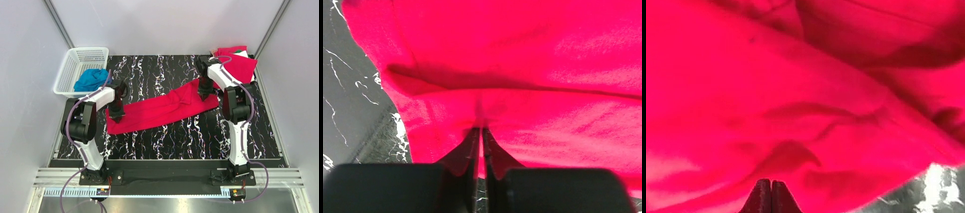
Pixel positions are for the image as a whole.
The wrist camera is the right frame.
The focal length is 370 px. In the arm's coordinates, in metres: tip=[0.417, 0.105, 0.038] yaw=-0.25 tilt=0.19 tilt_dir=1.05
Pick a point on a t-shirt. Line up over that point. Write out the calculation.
T-shirt: pixel (658, 51)
Where the gripper would land: (769, 165)
Offset right in the picture ≈ -0.036 m
Offset up in the picture ≈ 0.055 m
Picture right, in the arm's axes = (cos(yaw), sin(yaw)) = (cos(-0.25), sin(-0.25)) = (0.969, -0.247)
Picture up, in the arm's axes = (-sin(yaw), cos(yaw)) = (0.247, 0.969)
Move = offset right × picture right + offset up × picture up = -0.036 × (0.969, -0.247) + 0.055 × (0.247, 0.969) = (-0.021, 0.062) m
Target = tip + move = (0.417, 0.105) + (-0.021, 0.062) = (0.396, 0.167) m
Length of the move = √((-0.021)² + 0.062²) = 0.065 m
Lined up before the move (within 0.02 m)? 0.065 ≥ 0.02, so no
